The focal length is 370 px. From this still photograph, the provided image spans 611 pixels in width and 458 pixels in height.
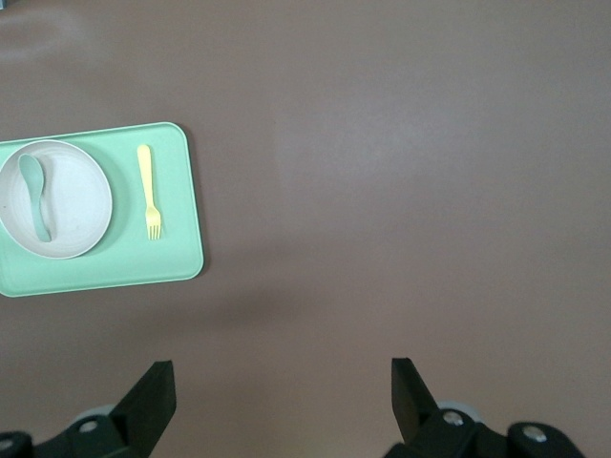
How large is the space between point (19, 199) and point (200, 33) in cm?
41.5

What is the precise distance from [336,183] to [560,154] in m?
0.364

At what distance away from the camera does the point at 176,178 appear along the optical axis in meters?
0.618

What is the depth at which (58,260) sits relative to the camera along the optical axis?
64.1cm

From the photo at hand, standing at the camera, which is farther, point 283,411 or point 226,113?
point 283,411

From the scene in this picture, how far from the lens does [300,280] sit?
0.631 m

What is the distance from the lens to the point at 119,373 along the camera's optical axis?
664 millimetres

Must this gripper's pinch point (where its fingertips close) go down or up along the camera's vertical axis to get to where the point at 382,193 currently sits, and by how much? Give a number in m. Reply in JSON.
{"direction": "up", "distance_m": 0.121}

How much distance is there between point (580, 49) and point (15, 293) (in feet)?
3.362

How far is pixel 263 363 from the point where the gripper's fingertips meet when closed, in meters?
0.522

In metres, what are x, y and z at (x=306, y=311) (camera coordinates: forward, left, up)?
(0.637, 0.002, -0.140)

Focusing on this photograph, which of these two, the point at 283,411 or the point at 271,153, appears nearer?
the point at 271,153

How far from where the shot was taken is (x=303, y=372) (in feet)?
2.134

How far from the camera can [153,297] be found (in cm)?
64.5

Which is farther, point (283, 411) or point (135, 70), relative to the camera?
point (283, 411)

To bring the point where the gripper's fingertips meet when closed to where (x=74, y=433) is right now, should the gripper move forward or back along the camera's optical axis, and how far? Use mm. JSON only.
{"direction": "back", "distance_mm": 63}

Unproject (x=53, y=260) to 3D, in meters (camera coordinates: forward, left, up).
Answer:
(0.639, 0.444, -0.052)

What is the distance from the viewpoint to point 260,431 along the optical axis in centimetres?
66.7

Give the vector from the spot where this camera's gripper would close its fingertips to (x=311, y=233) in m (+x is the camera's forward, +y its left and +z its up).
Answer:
(0.457, -0.017, 0.055)

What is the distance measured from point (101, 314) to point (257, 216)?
1.092ft

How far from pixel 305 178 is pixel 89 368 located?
522 millimetres

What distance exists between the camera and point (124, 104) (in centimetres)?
60.8

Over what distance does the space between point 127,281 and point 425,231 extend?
0.519 metres

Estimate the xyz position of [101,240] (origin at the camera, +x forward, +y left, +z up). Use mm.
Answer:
(634, 356, -18)

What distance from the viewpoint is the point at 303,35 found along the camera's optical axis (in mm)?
584
